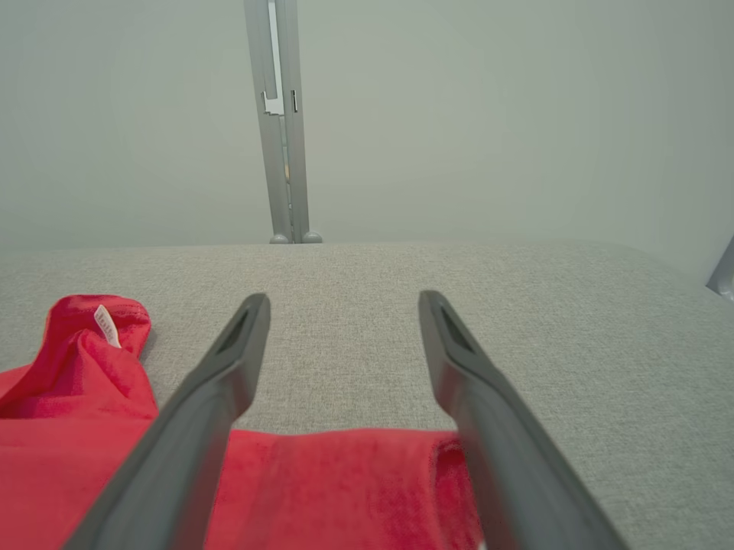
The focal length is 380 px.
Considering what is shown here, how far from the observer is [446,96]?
65.8cm

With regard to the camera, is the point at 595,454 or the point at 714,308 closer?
the point at 595,454

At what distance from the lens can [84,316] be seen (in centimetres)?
23.2

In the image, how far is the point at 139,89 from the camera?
1.932 ft

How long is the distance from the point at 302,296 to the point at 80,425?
188 mm

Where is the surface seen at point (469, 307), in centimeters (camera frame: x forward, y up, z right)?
(32.9, -2.8, 8.6)

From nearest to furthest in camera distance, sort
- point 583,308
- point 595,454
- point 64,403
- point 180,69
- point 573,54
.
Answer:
point 64,403 → point 595,454 → point 583,308 → point 180,69 → point 573,54

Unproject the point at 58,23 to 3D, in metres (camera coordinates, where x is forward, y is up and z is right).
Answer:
(0.523, 0.399, -0.484)

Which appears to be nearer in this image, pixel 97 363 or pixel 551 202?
pixel 97 363

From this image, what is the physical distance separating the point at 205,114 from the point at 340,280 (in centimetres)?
46.4

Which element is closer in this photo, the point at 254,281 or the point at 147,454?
the point at 147,454

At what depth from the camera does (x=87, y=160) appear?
2.084 feet

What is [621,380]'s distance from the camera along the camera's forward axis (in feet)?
0.88

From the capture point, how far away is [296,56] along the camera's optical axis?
23.60 inches

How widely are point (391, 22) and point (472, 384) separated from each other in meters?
0.66

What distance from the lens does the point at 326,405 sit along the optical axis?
232 millimetres

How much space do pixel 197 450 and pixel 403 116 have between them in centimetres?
68.4

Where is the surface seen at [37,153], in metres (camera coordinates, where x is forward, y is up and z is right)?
(0.615, 0.223, -0.603)

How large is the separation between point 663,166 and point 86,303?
96.1cm

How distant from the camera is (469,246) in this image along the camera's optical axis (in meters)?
0.45

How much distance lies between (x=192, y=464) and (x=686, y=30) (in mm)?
924

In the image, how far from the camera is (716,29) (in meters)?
0.65

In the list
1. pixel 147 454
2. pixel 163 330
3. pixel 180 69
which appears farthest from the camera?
pixel 180 69
